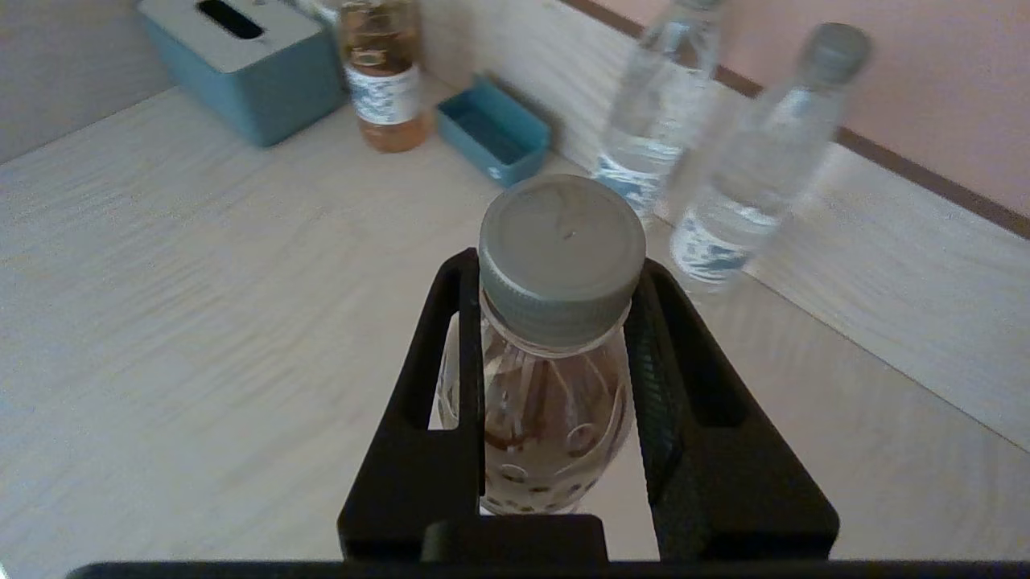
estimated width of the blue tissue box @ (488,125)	7.2 centimeters
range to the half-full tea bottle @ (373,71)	44.9 centimeters
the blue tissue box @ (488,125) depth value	53.2 centimeters
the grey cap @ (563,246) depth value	11.0 centimeters
